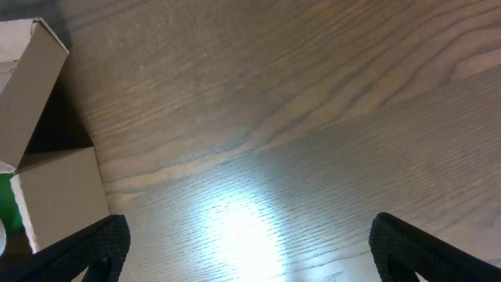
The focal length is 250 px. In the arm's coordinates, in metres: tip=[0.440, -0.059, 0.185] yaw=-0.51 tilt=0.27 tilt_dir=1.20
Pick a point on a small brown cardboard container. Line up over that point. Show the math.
Small brown cardboard container: pixel (56, 184)
Where the gripper would land: (255, 142)
Offset right in the image ≈ -0.183 m
Offset up in the image ≈ -0.030 m
Image right, in the arm's axes = (cos(yaw), sin(yaw)) = (cos(-0.51), sin(-0.51)) = (0.873, -0.488)
Image up, in the arm's axes = (-sin(yaw), cos(yaw)) = (0.488, 0.873)
Move = offset right × image right + offset up × image up = -0.183 × (0.873, -0.488) + (-0.030) × (0.488, 0.873) = (-0.174, 0.063) m
Goal = tip + move = (0.440, -0.059) + (-0.174, 0.063) = (0.266, 0.004) m
Distance to move = √((-0.174)² + 0.063²) = 0.185 m
Lined up before moving (within 0.02 m)? 0.185 ≥ 0.02, so no
